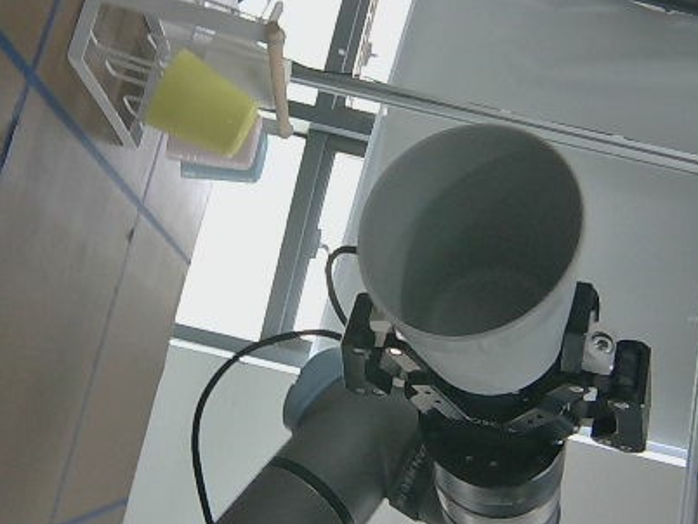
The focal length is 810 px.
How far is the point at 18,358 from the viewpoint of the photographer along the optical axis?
743 mm

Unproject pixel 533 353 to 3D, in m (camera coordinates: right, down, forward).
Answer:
(0.074, 0.037, 0.328)

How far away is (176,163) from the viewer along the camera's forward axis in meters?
1.149

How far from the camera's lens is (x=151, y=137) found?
99.9cm

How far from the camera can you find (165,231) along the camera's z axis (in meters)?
1.184

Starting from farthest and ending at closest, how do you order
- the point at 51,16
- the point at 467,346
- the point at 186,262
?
the point at 186,262 > the point at 51,16 > the point at 467,346

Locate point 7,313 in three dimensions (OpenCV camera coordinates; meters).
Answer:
(-0.296, 0.044, 0.697)

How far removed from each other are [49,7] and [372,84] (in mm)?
888

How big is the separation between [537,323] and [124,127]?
65.3 cm

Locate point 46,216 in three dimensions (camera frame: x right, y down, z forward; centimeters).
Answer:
(-27.5, -4.2, 72.8)

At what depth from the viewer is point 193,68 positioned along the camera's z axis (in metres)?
0.699

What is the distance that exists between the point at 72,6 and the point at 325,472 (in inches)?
17.20

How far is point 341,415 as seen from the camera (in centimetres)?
62.7

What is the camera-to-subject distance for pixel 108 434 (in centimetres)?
112.3

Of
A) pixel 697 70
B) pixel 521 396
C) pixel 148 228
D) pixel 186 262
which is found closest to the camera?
pixel 521 396

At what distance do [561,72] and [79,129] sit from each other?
8.264 feet

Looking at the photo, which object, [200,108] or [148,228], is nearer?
[200,108]

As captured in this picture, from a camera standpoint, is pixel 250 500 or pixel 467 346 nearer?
pixel 467 346

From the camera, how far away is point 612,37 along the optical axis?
3.002 metres

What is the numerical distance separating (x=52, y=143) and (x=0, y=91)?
11.7 cm

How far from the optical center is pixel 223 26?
2.278 feet

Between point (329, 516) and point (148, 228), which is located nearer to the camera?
point (329, 516)

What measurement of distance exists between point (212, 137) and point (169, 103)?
48 mm
